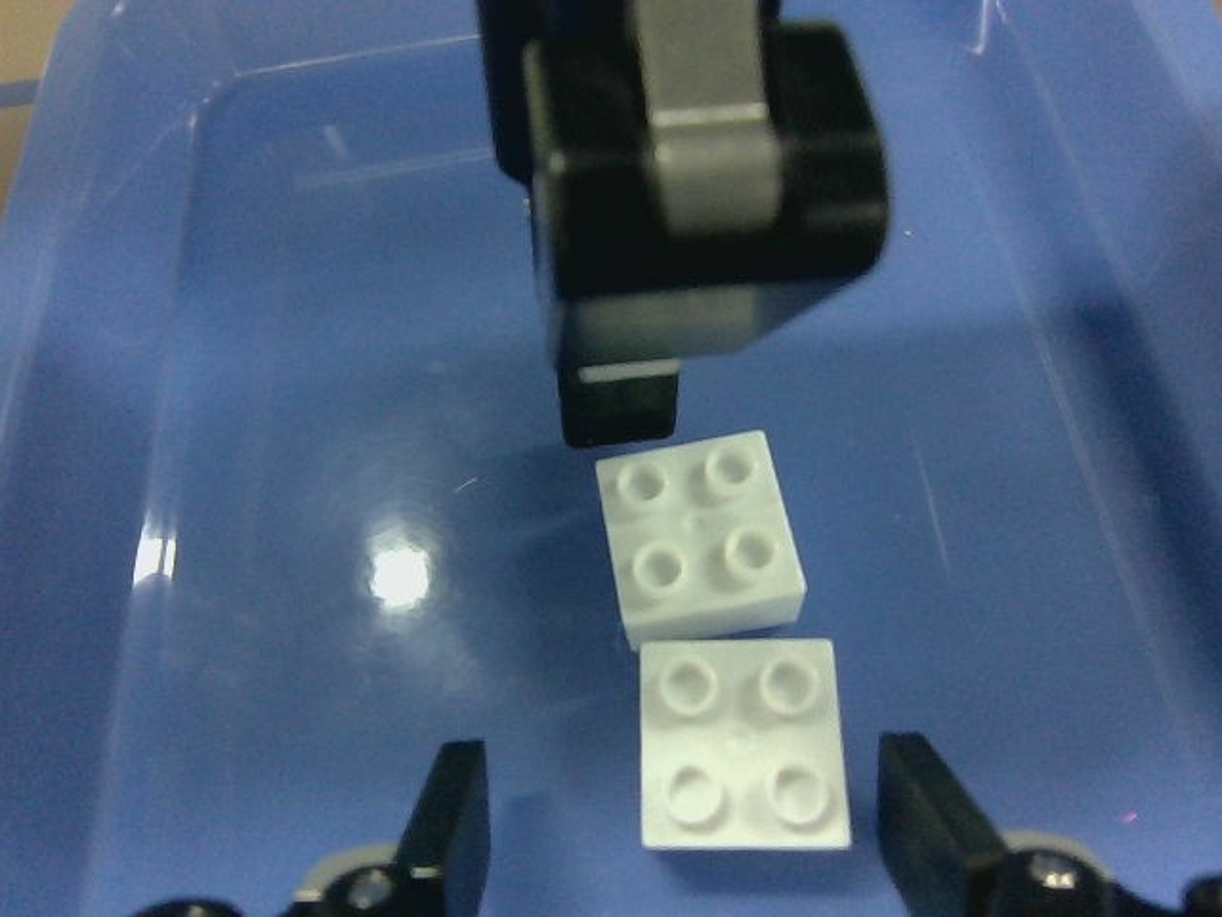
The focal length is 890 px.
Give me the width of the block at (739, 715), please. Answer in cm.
Around 3.1 centimetres across.
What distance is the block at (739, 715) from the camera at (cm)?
Its depth is about 14.3 centimetres.
